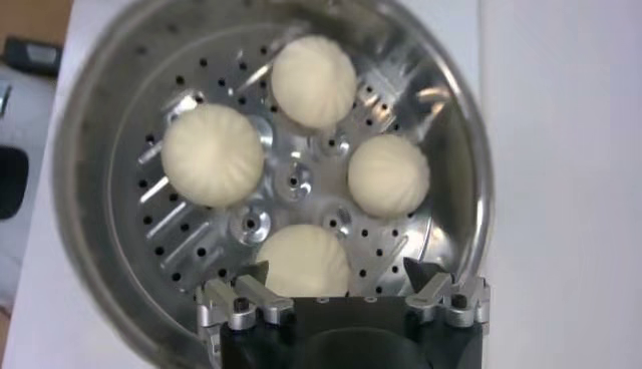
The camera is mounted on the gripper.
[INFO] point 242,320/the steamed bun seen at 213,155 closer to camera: Point 242,320.
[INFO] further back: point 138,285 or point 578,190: Point 578,190.
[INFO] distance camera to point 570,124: 0.580 m.
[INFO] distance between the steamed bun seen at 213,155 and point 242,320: 0.128 m.
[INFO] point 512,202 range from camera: 0.534 m.
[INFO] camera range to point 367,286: 0.293 m.
